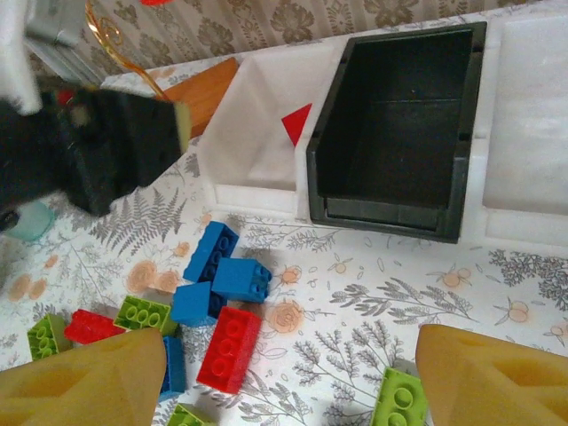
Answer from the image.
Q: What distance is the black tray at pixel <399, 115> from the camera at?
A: About 0.364 meters.
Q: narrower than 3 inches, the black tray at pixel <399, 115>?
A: No.
